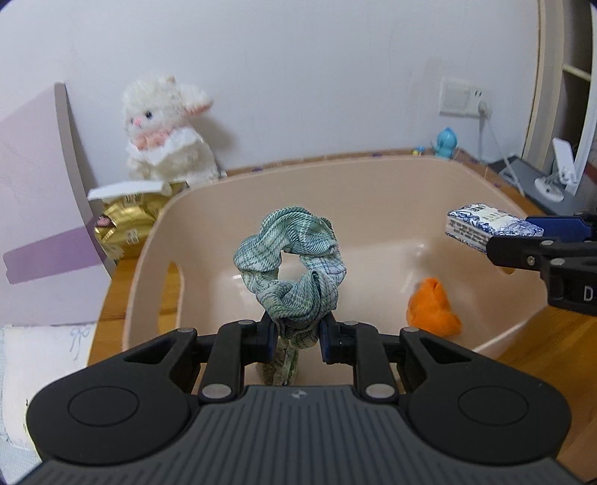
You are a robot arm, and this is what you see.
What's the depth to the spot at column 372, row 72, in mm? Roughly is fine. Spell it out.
four hundred fifty millimetres
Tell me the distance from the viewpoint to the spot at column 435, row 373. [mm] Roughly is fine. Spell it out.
sixty-two millimetres
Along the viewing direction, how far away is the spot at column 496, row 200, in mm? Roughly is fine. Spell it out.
two hundred four millimetres
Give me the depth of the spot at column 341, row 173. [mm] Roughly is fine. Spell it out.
two hundred fifty-eight millimetres
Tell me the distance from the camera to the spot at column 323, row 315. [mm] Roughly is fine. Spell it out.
one hundred twenty-five millimetres
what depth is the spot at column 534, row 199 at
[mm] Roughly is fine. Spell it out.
four hundred sixty-three millimetres
